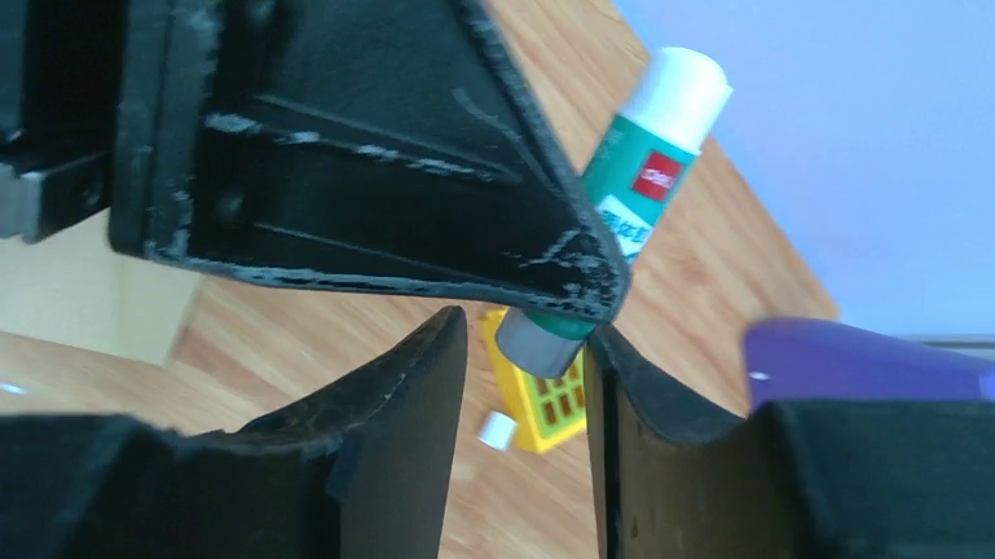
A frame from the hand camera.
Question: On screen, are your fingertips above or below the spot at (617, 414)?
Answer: Above.

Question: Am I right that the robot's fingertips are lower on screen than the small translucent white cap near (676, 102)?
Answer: Yes.

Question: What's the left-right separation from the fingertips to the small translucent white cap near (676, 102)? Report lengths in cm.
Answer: right by 3.1

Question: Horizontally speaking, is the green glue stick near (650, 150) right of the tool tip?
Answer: Yes.

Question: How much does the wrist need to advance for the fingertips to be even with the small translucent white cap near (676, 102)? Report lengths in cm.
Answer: 0.7

